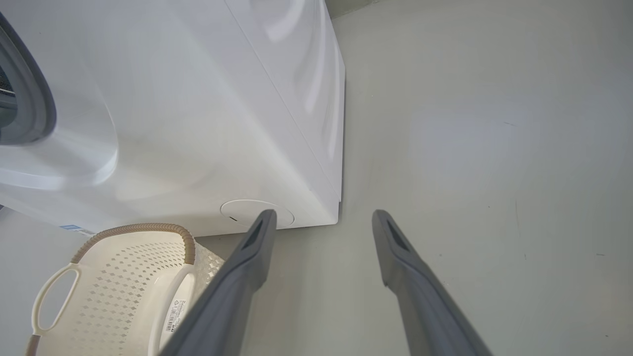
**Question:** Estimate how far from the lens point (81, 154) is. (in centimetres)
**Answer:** 27.9 centimeters

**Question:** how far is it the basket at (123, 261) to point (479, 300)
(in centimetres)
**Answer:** 56.6 centimeters

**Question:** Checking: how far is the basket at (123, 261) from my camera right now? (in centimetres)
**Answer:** 43.3 centimeters

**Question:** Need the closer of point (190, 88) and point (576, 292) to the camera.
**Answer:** Point (190, 88)

